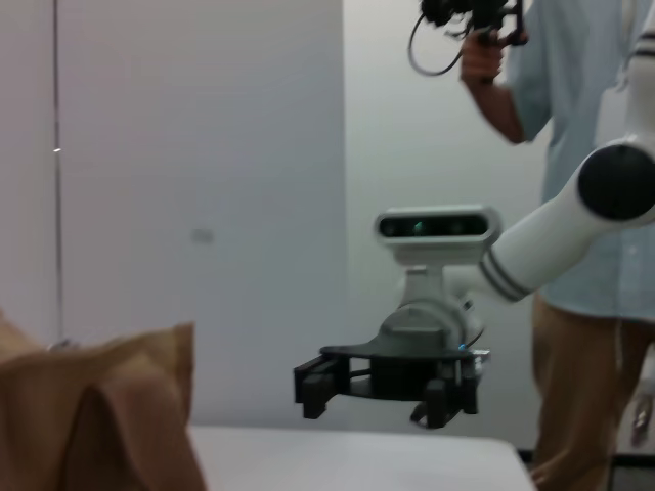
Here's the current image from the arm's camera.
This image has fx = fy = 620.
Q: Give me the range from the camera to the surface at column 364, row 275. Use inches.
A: 81.1 in
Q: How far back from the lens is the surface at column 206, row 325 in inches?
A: 33.5 in
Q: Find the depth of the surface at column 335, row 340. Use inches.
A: 33.1 in
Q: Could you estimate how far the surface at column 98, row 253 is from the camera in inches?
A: 34.0 in
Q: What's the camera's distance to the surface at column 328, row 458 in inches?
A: 28.4 in
